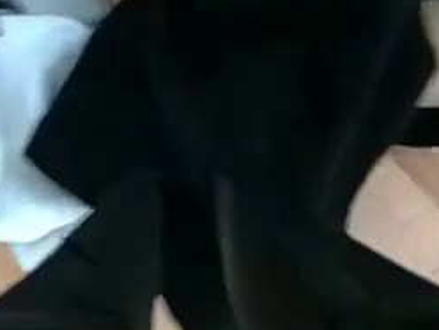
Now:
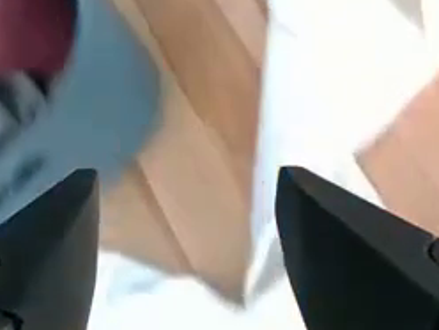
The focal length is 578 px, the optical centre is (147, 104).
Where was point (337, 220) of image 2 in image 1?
on the gripper
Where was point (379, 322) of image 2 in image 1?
on the gripper
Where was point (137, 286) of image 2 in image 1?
out of view
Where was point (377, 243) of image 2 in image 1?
on the gripper
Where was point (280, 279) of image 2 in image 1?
out of view
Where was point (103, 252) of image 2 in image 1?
out of view
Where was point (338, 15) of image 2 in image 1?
out of view
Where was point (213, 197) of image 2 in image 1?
out of view
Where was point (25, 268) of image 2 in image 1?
on the gripper
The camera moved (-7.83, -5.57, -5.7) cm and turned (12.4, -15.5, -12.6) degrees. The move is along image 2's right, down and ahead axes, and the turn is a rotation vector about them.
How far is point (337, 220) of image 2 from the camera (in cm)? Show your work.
Match in image 1: it moves with the camera, so can't triangulate
Depth: about 8.2 cm
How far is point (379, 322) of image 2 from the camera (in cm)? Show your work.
Match in image 1: it moves with the camera, so can't triangulate
Depth: about 7.1 cm
